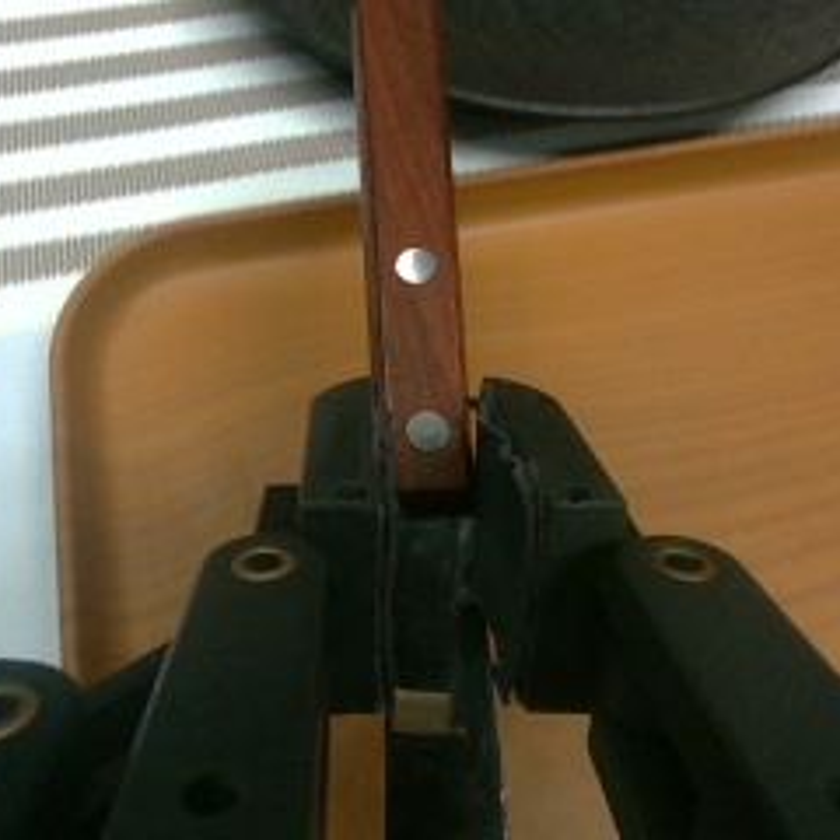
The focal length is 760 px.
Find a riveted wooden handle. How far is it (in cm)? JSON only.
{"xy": [414, 330], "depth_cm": 9.7}
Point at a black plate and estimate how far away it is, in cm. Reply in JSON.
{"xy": [551, 57], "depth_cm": 20.7}
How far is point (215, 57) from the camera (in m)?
0.221
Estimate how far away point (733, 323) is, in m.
0.177
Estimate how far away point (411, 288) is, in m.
0.098
